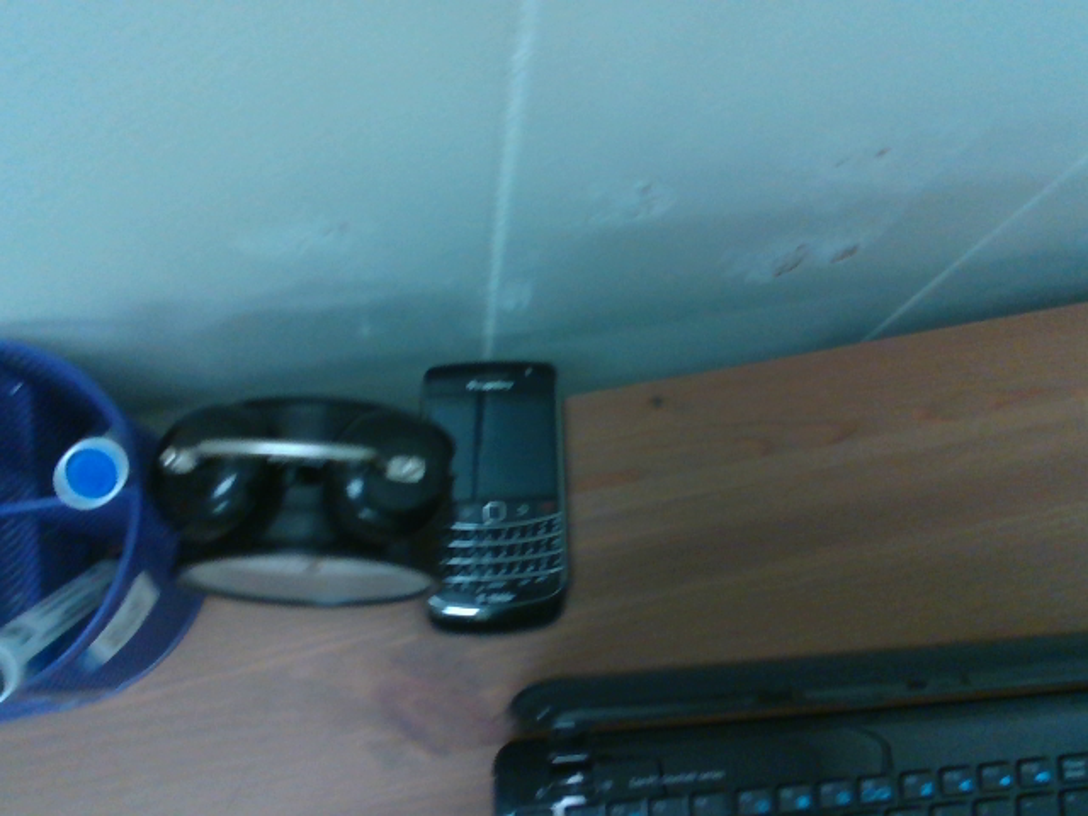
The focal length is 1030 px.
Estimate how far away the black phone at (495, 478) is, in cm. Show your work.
Real size ~ 11.0 cm
Edge pixels: (491, 362), (500, 620)
Apparent size = sqrt((500 - 491)**2 + (620 - 362)**2) = 258 px
Distance from the camera = focal length * real size / apparent size = 1030 * 11.0 / 258 = 43.9 cm
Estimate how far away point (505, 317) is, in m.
0.44
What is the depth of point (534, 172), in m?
0.33
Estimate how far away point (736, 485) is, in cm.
45.7
